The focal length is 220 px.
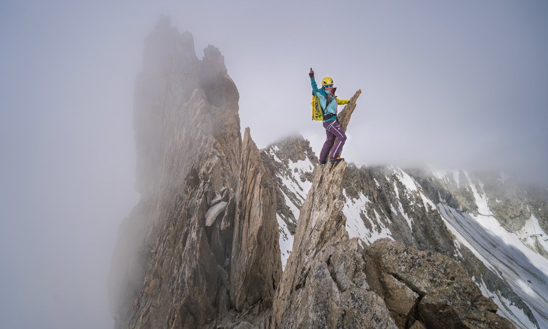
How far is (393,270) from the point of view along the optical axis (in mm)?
7727

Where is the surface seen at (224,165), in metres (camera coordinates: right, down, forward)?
(-6.43, 0.12, 29.12)

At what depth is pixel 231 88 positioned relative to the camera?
42.5 metres

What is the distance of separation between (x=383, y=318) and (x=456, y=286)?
2.46m

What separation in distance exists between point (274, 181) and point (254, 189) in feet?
133

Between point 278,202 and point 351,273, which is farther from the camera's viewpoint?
point 278,202

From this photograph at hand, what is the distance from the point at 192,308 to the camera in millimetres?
18859

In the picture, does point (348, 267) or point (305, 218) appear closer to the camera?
point (348, 267)

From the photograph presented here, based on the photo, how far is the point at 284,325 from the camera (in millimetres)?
9156

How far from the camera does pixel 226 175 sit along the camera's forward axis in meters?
27.9

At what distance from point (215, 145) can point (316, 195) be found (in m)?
21.2

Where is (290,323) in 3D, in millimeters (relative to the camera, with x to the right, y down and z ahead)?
(647, 6149, 8570)

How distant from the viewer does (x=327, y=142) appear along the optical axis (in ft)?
38.4

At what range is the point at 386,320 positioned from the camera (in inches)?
243

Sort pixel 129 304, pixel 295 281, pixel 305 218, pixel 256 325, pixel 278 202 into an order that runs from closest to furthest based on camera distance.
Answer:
1. pixel 295 281
2. pixel 305 218
3. pixel 256 325
4. pixel 129 304
5. pixel 278 202

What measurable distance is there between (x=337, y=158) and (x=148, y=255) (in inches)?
1352

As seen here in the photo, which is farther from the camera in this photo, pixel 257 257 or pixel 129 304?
pixel 129 304

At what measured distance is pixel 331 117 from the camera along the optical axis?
11.2m

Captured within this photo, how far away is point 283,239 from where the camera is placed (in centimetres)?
3509

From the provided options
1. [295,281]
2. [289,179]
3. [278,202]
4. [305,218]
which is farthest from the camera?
[289,179]

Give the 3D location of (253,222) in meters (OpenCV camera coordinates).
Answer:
(-1.72, 4.86, 18.73)

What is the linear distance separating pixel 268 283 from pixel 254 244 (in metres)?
3.54

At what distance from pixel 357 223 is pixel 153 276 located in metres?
68.4
